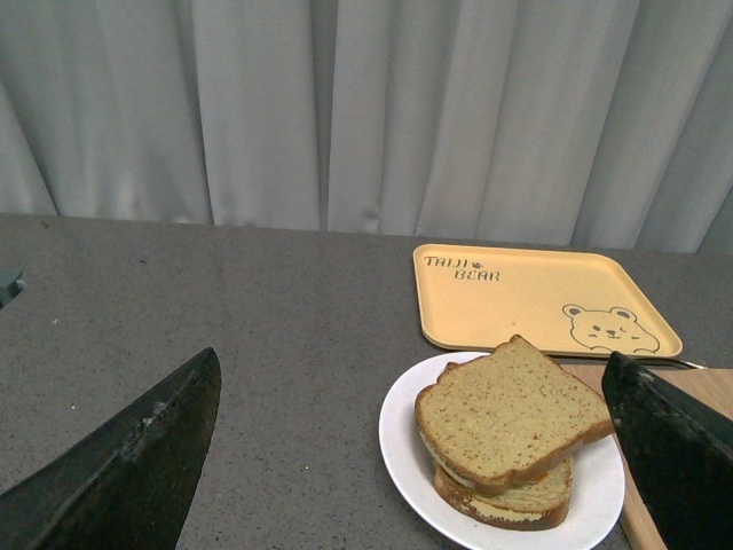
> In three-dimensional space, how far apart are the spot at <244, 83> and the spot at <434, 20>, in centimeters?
26.3
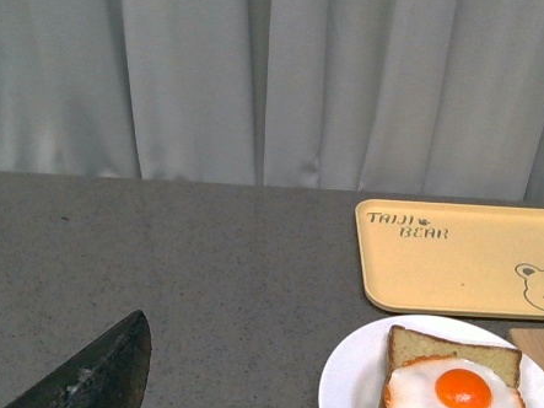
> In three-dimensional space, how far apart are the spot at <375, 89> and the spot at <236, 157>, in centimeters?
22.1
